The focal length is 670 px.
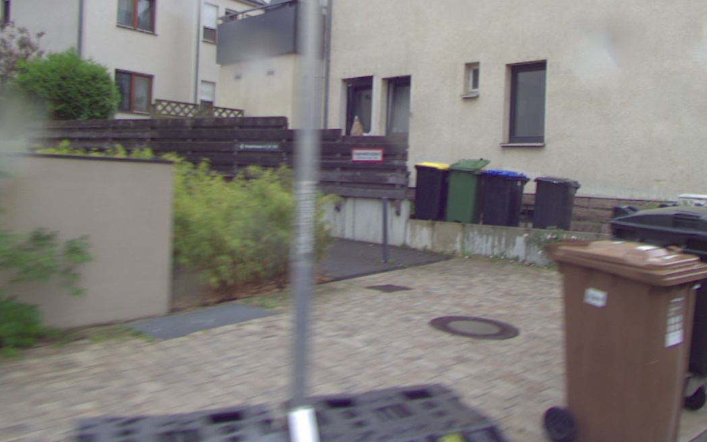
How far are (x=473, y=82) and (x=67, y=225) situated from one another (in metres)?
9.41

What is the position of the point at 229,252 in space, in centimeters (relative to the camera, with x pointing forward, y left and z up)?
(666, 123, -30)

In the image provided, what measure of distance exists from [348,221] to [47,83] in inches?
388

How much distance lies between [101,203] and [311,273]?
3.02m

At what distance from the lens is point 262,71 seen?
52.4ft

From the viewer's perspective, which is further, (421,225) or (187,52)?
(187,52)

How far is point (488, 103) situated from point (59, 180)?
8.98 metres

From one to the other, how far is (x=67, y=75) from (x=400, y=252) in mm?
11103

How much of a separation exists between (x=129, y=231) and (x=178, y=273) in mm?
772

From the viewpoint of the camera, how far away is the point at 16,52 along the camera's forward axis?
19.1 metres

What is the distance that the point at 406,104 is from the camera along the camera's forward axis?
47.8ft

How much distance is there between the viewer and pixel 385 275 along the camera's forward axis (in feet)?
27.0

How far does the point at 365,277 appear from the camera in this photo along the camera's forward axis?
26.4 feet

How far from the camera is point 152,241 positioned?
581 centimetres

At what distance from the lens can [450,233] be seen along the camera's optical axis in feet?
35.1

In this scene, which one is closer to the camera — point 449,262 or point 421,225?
point 449,262

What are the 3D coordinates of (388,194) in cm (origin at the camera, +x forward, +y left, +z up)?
(938, -49, 36)

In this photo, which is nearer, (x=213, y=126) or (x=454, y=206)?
(x=454, y=206)

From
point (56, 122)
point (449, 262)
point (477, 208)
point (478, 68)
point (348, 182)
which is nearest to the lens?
point (449, 262)

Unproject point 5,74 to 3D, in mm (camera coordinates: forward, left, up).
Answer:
(17678, 9408, 3790)

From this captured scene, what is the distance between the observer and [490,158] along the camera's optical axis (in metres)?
10.9

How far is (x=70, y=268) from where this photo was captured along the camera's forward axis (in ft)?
17.5

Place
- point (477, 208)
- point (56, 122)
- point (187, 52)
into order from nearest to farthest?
point (477, 208), point (56, 122), point (187, 52)
